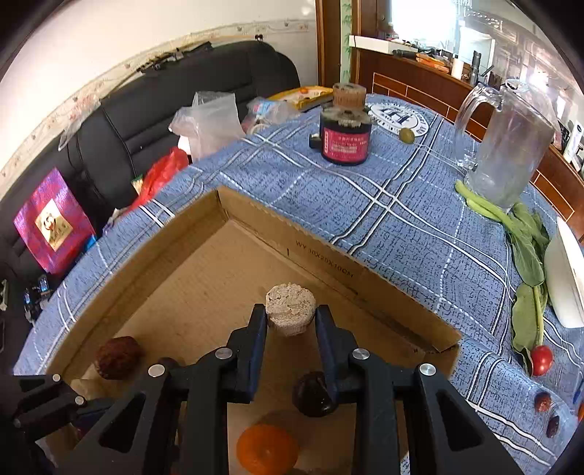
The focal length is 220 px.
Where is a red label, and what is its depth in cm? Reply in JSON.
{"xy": [343, 147], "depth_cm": 21.4}
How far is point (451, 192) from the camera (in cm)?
20.3
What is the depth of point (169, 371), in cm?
6.9
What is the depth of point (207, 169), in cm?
22.7
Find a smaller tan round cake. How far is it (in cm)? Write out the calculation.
Position in the image: (291, 306)
Endpoints: (290, 283), (290, 335)
Size in pixels = 335 - 283 = 52 px
Actual size: about 2.9 cm
Distance from the camera = focal length * actual size / size in pixels = 220 * 2.9 / 52 = 12.3 cm
